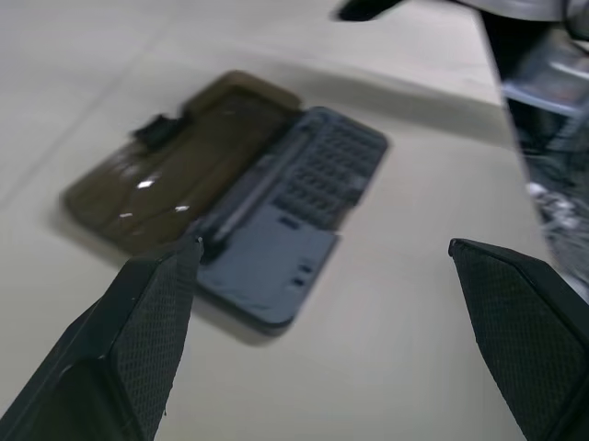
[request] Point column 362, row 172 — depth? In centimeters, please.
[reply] 28.6
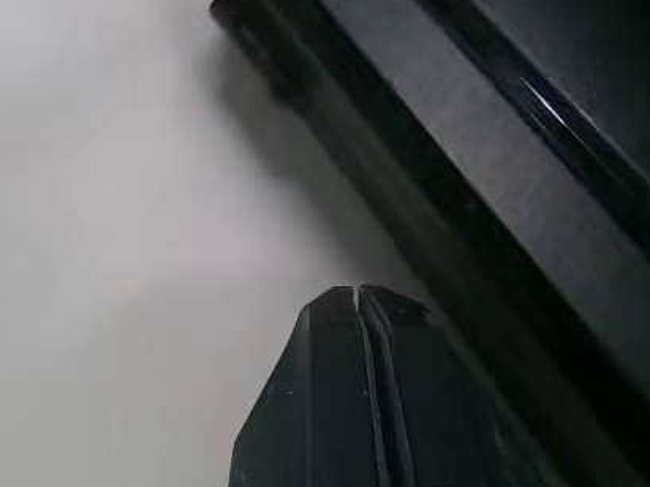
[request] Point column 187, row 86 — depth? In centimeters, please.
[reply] 12.4
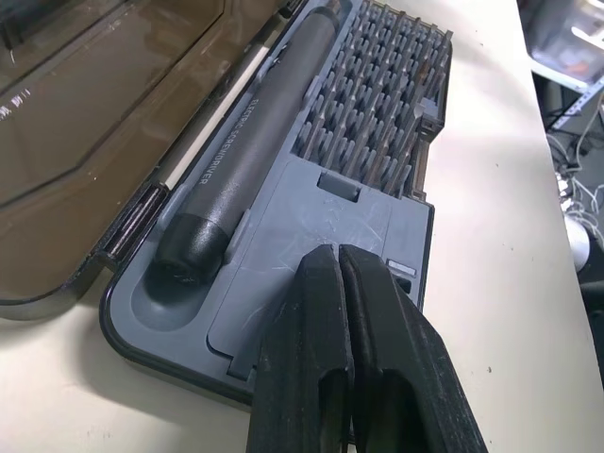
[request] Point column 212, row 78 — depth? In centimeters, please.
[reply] 14.7
